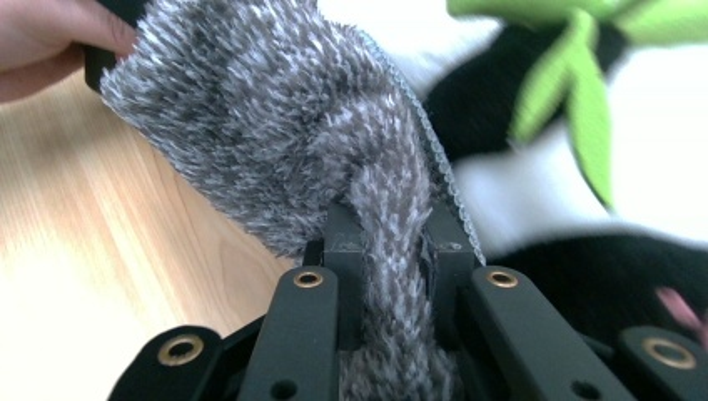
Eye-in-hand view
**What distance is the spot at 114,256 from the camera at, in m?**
0.191 meters.

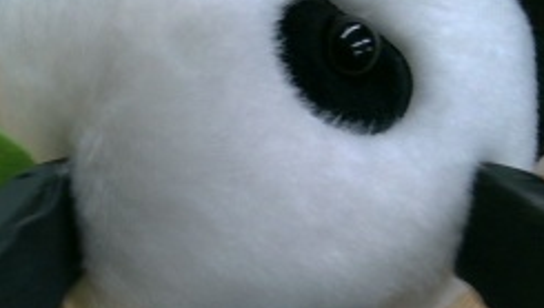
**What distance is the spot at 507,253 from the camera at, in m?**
0.075 meters.

